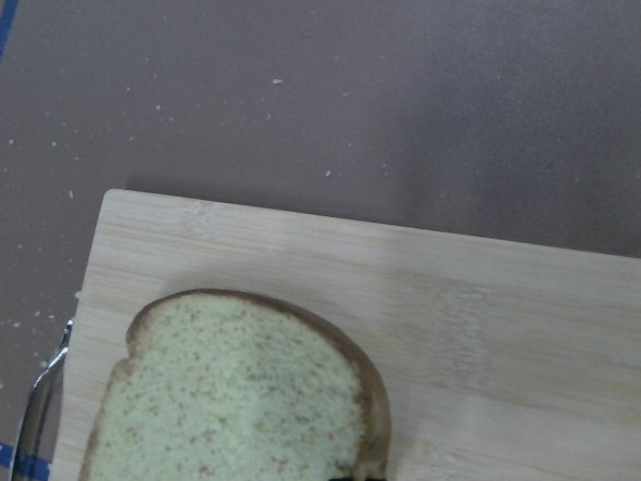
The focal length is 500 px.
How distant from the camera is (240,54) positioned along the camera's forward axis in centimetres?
24.0

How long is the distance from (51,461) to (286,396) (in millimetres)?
138

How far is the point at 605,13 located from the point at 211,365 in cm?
20.4

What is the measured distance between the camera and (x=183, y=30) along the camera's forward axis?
0.822 ft

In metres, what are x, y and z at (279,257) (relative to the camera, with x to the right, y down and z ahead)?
(-0.017, 0.007, 0.205)

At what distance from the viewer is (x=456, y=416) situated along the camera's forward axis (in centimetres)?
17.9

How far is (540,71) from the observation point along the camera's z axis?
203 millimetres

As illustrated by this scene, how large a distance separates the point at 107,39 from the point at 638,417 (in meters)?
0.29

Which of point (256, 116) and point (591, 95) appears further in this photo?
point (256, 116)

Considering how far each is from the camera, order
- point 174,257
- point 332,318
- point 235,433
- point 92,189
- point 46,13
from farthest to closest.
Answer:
point 46,13 > point 92,189 > point 174,257 > point 332,318 > point 235,433

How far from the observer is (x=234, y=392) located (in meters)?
0.17

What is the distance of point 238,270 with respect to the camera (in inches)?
8.19

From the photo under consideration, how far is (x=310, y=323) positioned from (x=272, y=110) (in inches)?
4.23

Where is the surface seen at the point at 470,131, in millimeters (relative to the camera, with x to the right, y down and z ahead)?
(62, -45, 206)

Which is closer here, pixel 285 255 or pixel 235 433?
pixel 235 433

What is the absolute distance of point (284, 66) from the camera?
0.23m

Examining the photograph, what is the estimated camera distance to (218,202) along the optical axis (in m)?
0.22

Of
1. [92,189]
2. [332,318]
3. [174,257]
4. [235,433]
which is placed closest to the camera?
[235,433]

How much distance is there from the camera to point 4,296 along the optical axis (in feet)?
0.83

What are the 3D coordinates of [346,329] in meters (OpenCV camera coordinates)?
(0.010, 0.034, 0.193)

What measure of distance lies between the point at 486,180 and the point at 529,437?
96mm

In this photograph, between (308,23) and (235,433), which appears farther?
(308,23)

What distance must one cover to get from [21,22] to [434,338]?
0.919ft
